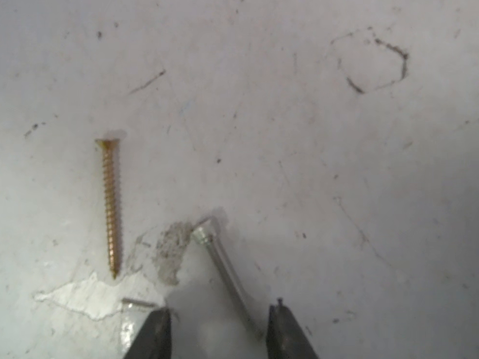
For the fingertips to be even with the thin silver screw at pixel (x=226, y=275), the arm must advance 1.0 cm.
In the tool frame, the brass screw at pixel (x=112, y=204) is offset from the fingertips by 3.1 cm left, 2.5 cm up and 2.0 cm forward.
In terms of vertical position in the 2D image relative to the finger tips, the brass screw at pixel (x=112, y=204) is further up.
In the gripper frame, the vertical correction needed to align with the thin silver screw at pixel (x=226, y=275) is 0.7 cm up.
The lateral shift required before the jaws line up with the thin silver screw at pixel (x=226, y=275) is 0.4 cm right.
